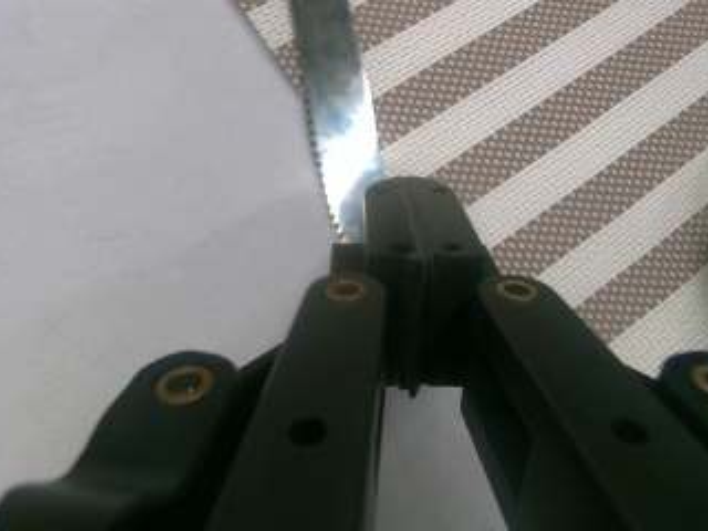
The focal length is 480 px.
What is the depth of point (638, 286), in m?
0.115
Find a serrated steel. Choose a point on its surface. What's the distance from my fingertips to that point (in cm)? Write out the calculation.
Where the fingertips would meet: at (393, 244), depth ≈ 10.8 cm
Serrated steel: at (341, 122), depth ≈ 11.3 cm
Forward = object depth - fingertip depth = 11.3 - 10.8 = 0.5 cm
Right of the fingertips ≈ -1.2 cm
Down from the fingertips ≈ -2.9 cm
Straight-line distance = √(forward² + right² + down²) = √(0.5² + (-1.2)² + (-2.9)²) = 3.2 cm
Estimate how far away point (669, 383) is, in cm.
6.1
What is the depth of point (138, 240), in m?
0.105
